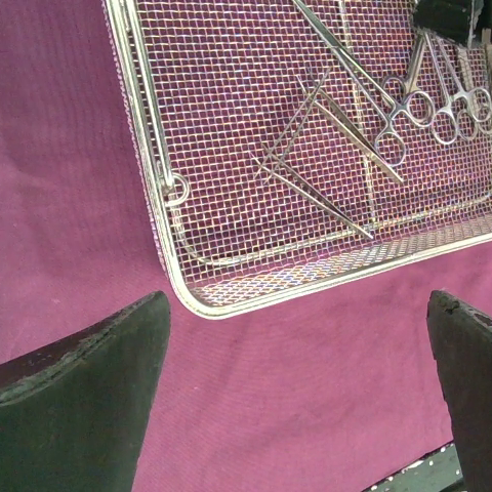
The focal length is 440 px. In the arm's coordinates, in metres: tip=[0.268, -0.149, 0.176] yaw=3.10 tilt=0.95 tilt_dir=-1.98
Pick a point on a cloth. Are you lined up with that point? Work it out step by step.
Cloth: at (298, 407)
Where the gripper would land if lowered vertically: (190, 270)
Error right in the image ≈ 0.084 m
Error up in the image ≈ -0.110 m
Image right, in the arm's axes = (cos(yaw), sin(yaw)) = (cos(3.10), sin(3.10)) = (-0.999, 0.042)
Image up, in the arm's axes = (-sin(yaw), cos(yaw)) = (-0.042, -0.999)
Move = error right * image right + error up * image up = 0.084 * (-0.999, 0.042) + (-0.110) * (-0.042, -0.999) = (-0.079, 0.113) m
Goal = tip + move = (0.268, -0.149) + (-0.079, 0.113) = (0.189, -0.036) m
Length of the move = sqrt((-0.079)^2 + 0.113^2) = 0.138 m
Lined up (within 0.02 m)? 0.138 >= 0.02, so no
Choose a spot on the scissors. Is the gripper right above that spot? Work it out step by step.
Scissors: at (343, 55)
Where the gripper would land if lowered vertically: (190, 270)
Error right in the image ≈ 0.116 m
Error up in the image ≈ 0.162 m
Image right, in the arm's axes = (cos(yaw), sin(yaw)) = (cos(3.10), sin(3.10)) = (-0.999, 0.042)
Image up, in the arm's axes = (-sin(yaw), cos(yaw)) = (-0.042, -0.999)
Move = error right * image right + error up * image up = 0.116 * (-0.999, 0.042) + 0.162 * (-0.042, -0.999) = (-0.123, -0.157) m
Goal = tip + move = (0.268, -0.149) + (-0.123, -0.157) = (0.145, -0.306) m
Length of the move = sqrt((-0.123)^2 + (-0.157)^2) = 0.199 m
Lined up (within 0.02 m)? 0.199 >= 0.02, so no
